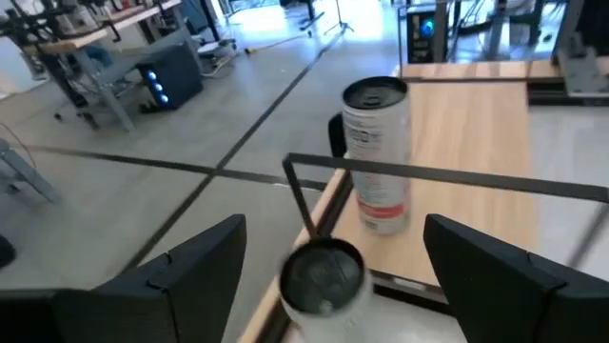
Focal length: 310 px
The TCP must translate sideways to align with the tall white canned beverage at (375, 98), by 1.7in to the right.
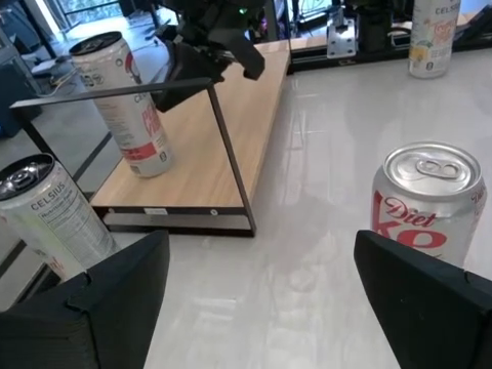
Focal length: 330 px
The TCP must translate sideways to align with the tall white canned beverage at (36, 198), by 6.0in to the left.
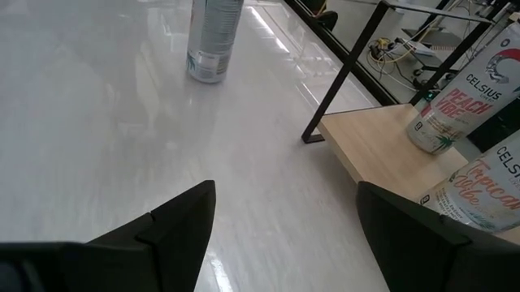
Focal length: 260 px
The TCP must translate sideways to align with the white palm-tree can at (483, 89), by 8.7in to the right.
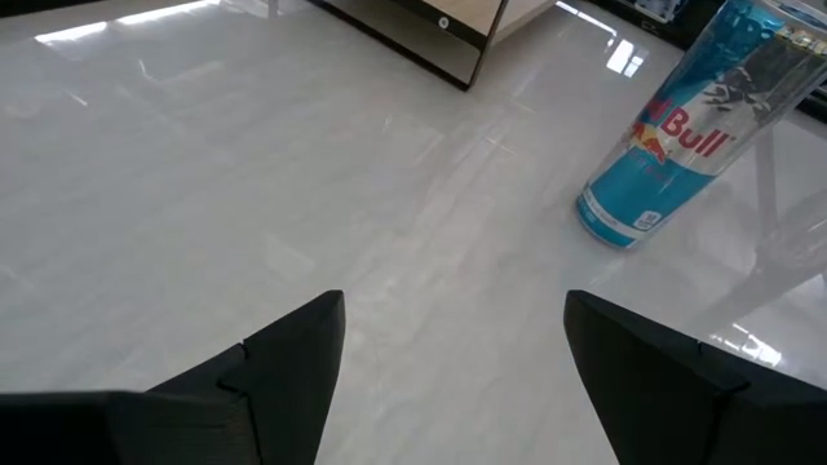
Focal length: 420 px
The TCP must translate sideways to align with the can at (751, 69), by 5.3in to the right.
